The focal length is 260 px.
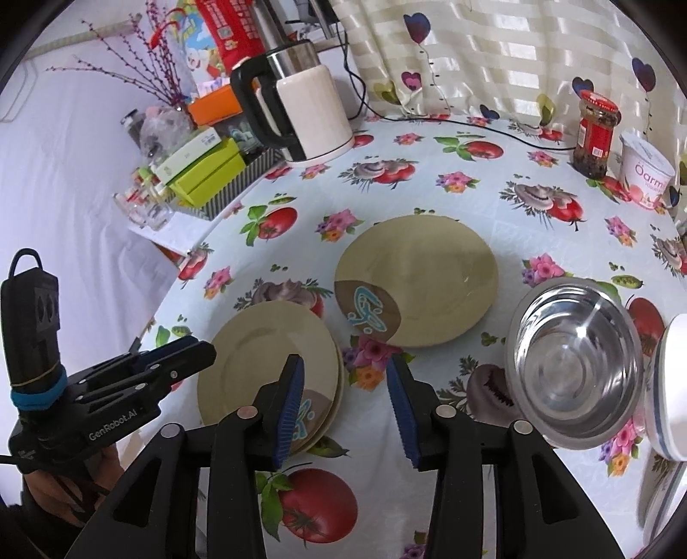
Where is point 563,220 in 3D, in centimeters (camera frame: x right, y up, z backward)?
(26.0, 8.5, -22.2)

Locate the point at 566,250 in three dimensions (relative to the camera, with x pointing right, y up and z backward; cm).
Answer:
(23.6, 4.4, -20.2)

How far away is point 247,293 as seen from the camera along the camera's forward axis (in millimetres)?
307

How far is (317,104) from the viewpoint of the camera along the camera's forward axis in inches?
14.20

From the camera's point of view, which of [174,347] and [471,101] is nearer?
[174,347]

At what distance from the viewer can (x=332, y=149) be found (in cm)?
42.8

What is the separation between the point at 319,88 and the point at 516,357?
1.497 ft

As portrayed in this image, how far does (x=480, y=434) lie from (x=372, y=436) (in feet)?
0.427

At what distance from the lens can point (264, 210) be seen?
0.406 metres

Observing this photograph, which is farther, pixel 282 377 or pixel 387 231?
pixel 387 231

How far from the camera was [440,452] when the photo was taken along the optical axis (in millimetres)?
64

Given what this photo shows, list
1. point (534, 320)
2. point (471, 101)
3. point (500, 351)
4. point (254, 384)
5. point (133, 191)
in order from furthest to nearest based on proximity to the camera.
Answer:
point (133, 191)
point (471, 101)
point (254, 384)
point (500, 351)
point (534, 320)

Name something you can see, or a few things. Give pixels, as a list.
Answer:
- white bowl (670, 387)

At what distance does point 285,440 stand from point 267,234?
32.8cm

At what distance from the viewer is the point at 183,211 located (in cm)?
54.3

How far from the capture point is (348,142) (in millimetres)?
439

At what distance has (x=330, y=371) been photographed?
20.0cm

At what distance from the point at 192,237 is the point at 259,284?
0.266 m
